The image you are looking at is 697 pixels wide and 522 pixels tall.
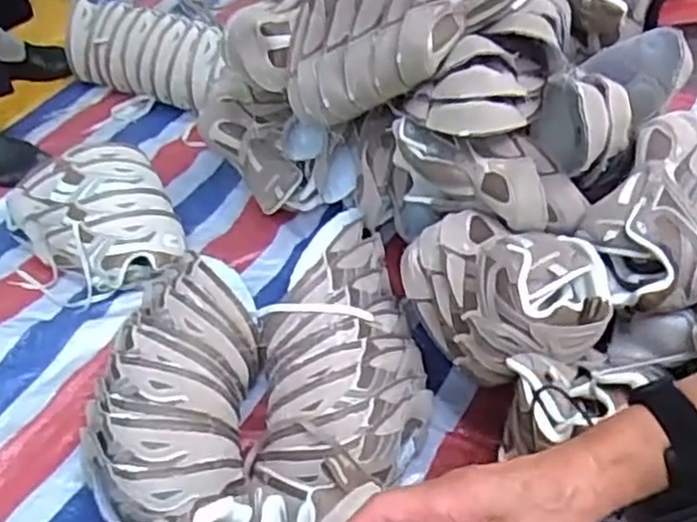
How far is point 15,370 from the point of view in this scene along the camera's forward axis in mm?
986

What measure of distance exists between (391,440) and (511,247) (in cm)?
23.8

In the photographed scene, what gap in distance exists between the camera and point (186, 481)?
0.731 m

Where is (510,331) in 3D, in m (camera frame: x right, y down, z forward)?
(0.156, 0.068, 0.701)

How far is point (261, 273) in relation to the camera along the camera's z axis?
1.086 m

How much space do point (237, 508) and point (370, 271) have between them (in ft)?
1.300

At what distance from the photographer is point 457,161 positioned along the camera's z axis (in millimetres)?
818

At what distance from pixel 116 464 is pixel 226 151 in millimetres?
541

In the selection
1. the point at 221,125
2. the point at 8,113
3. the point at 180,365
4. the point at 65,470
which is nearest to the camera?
the point at 180,365

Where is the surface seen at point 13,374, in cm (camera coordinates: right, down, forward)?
(-44.4, 15.0, 98.2)

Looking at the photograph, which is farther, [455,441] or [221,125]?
[221,125]

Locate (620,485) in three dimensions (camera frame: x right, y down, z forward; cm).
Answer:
(14.3, 11.8, 37.8)

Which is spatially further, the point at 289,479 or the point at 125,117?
the point at 125,117

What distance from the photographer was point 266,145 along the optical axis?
1.062m

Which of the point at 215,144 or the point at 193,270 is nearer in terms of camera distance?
the point at 193,270

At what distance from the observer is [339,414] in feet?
2.436

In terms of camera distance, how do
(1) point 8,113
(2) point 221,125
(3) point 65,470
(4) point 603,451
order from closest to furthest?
(4) point 603,451, (3) point 65,470, (2) point 221,125, (1) point 8,113

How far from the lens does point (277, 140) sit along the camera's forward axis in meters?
1.056

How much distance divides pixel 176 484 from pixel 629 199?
0.539 meters

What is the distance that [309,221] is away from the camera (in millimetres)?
1145

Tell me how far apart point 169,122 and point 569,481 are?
1116mm

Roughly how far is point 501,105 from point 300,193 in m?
0.406

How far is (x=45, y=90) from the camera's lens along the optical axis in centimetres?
138.7
